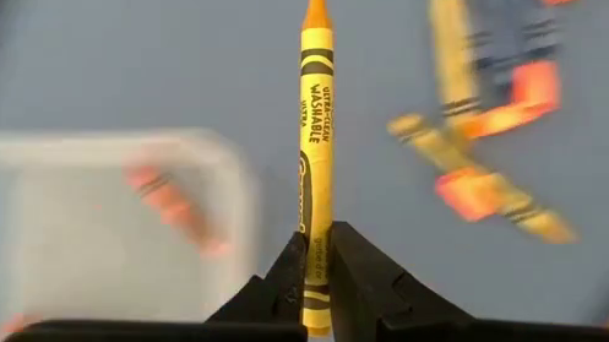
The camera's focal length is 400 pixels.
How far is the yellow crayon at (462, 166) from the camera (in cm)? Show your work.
Physical span ≈ 9.5 cm
Edges: (397, 119), (567, 242)
Span in pixels = √((567 − 397)² + (242 − 119)²) = 210 px
Distance from the camera = focal length × physical span ÷ span in pixels = 400 × 9.5 ÷ 210 = 18.1 cm
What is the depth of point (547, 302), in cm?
18.0
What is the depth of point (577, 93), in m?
0.182
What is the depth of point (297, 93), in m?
0.216
